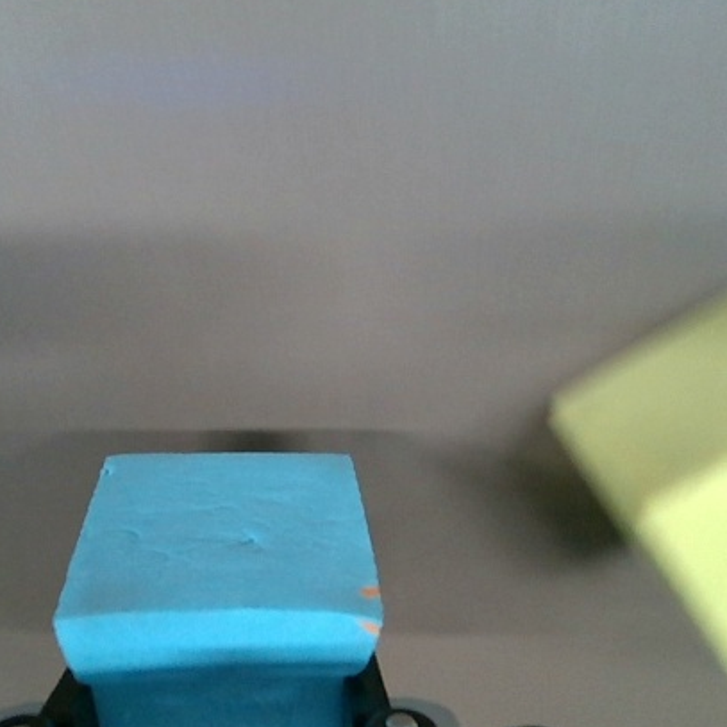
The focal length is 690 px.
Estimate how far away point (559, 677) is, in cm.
24.1
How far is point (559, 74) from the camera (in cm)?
17.1
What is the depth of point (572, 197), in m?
0.18
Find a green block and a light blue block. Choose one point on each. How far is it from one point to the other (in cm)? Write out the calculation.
Green block: at (704, 433), depth ~ 16.2 cm
Light blue block: at (220, 610), depth ~ 12.2 cm
Offset across the image ~ 11.5 cm
Depth offset = 16.2 - 12.2 = 4.0 cm
Total distance = sqrt(offset across the image**2 + depth offset**2) = sqrt(11.5**2 + 4.0**2) = 12.2 cm
